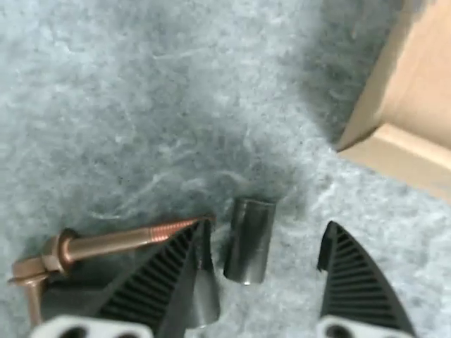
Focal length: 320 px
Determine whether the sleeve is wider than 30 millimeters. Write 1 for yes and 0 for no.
0
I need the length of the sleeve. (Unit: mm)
34
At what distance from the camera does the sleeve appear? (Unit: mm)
129
